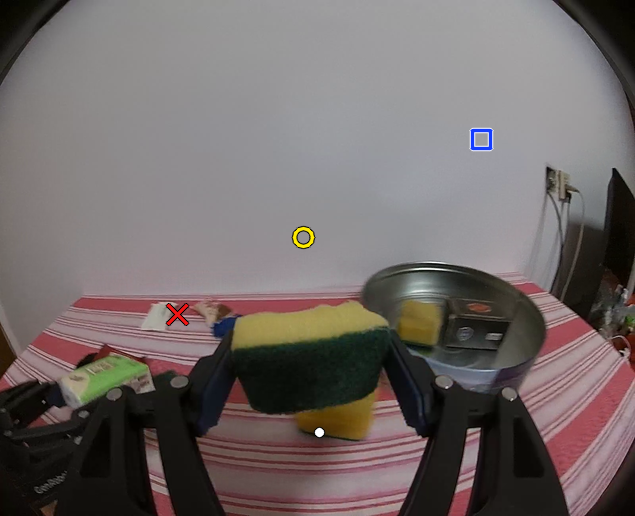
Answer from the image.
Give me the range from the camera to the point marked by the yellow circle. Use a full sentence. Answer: The distance between the lens and the point marked by the yellow circle is 41.3 cm.
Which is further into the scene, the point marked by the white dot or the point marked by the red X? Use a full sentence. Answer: Of the point marked by the white dot and the point marked by the red X, the one sitting further away is the point marked by the red X.
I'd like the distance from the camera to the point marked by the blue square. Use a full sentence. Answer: The z-distance from the camera to the point marked by the blue square is 34.6 cm.
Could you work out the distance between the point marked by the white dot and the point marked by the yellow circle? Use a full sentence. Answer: The distance separating the point marked by the white dot and the point marked by the yellow circle is roughly 30.7 cm.
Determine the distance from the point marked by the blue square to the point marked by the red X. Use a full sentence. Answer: The point marked by the blue square and the point marked by the red X sit about 66.4 cm from each other.
